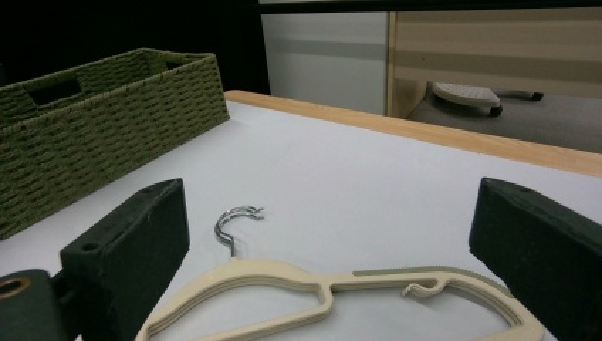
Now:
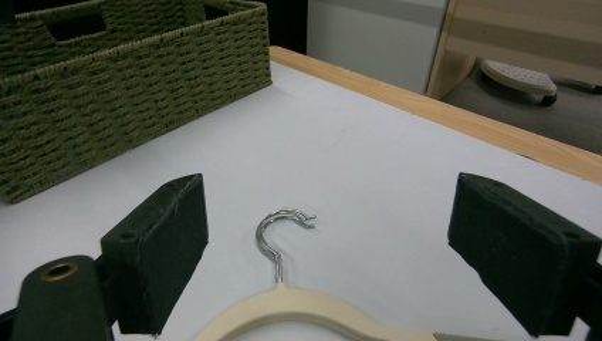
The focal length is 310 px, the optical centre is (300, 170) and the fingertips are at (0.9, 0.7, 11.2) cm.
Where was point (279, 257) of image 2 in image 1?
[233, 242]
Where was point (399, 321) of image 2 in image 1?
[329, 270]
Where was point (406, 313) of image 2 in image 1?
[335, 264]
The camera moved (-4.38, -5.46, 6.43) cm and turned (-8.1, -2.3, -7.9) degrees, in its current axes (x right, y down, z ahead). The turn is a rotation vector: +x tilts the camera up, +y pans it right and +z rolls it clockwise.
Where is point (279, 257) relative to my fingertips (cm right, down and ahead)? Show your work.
Match in image 1: (233, 242)
Lens distortion: small
Without the rotation = (233, 242) rotated by (8.1, 2.3, 7.9) degrees = (241, 188)
Shift in y = 188 − 257 = -69 px
Pixels from centre = 188 − 170 = 18 px
Depth = (focal length × move down − pixels from centre × move ahead) ÷ shift = (310 × (-5.46) − 18 × 6.43) ÷ (-69) = (-1692.6 − 115.74) ÷ (-69) = -1808.34 ÷ (-69) = 26.2 cm
Right of the camera = (x − centre x) × depth ÷ focal length = (279 − 300) × 26.2 ÷ 310 = -1.8 cm
Down from the camera = (y − centre y) × depth ÷ focal length = (257 − 170) × 26.2 ÷ 310 = 7.4 cm
From the fingertips = (right, down, depth) − fingertips = (-1.8, 7.4, 26.2) − (0.9, 0.7, 11.2) = (-2.7, 6.7, 15.0) cm
Between the fingers? no
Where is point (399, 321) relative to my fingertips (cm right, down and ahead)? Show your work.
Match in image 1: (329, 270)
Lens distortion: small
Without the rotation = (329, 270) rotated by (8.1, 2.3, 7.9) degrees = (330, 228)
Shift in y = 228 − 321 = -93 px
Pixels from centre = 228 − 170 = 58 px
Depth = (focal length × move down − pixels from centre × move ahead) ÷ shift = (310 × (-5.46) − 58 × 6.43) ÷ (-93) = (-1692.6 − 372.94) ÷ (-93) = -2065.54 ÷ (-93) = 22.2 cm
Right of the camera ≈ 7.2 cm
Down from the camera ≈ 11.0 cm
From the fingertips = (right, down, depth) − fingertips = (7.2, 11.0, 22.2) − (0.9, 0.7, 11.2) = (6.3, 10.3, 11.0) cm
Between the fingers? no
